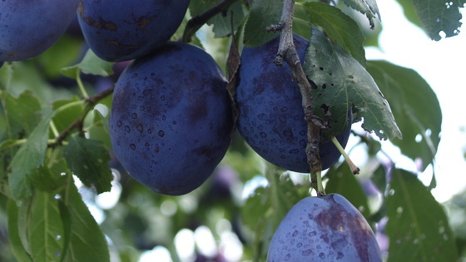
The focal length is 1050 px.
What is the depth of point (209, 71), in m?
0.340
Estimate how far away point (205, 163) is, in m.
0.332
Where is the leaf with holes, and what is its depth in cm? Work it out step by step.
Pixel: (346, 88)
Endpoints: (309, 46), (389, 136)
Size in the image = sqrt((389 - 309)^2 + (136 - 46)^2) = 120 px
Physical size: about 3.6 cm
Distance from the camera = focal length * physical size / size in the image = 1050 * 3.6 / 120 = 31.5 cm
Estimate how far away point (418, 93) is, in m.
0.422
